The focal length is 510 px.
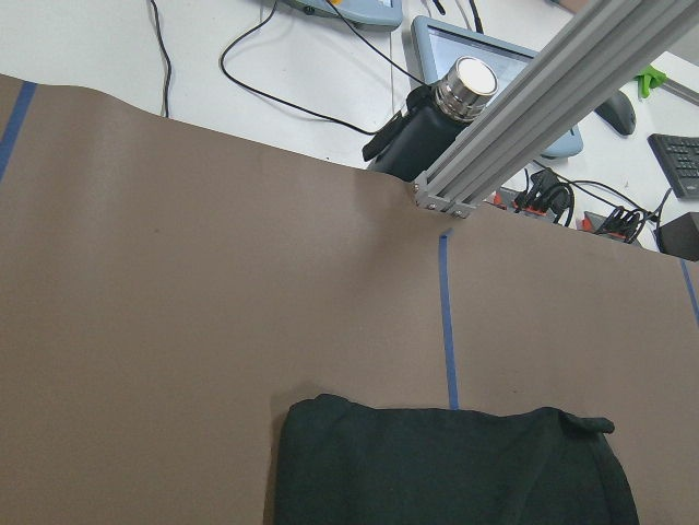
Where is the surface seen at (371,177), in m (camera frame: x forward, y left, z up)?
(0.534, -0.023, 0.092)

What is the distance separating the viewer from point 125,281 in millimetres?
391

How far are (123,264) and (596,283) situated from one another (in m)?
0.522

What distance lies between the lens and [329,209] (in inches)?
19.52

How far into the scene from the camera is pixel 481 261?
55.0 cm

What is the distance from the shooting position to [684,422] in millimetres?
579

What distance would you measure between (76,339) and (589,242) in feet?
1.881

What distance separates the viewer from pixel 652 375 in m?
0.589

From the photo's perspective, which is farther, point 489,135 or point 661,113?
point 661,113

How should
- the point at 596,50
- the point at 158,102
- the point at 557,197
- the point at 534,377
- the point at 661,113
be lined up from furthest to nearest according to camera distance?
the point at 661,113 > the point at 557,197 > the point at 158,102 > the point at 534,377 > the point at 596,50

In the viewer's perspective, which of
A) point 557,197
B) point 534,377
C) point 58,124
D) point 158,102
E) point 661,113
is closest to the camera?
point 58,124

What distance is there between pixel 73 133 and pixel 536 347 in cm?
48.1

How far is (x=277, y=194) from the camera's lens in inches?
18.85

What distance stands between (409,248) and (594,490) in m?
0.285

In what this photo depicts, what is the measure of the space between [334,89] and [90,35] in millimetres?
310

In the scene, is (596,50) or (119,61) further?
(119,61)

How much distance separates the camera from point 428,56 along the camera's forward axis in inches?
31.11

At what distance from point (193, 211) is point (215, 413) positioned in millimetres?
171

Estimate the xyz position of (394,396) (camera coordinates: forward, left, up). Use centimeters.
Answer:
(44.4, -3.9, -11.4)

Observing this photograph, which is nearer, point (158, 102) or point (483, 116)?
point (483, 116)

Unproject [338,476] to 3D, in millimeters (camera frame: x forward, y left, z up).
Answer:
(380, 9, -158)

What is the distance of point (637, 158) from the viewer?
960 millimetres

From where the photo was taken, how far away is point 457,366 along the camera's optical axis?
0.484 meters
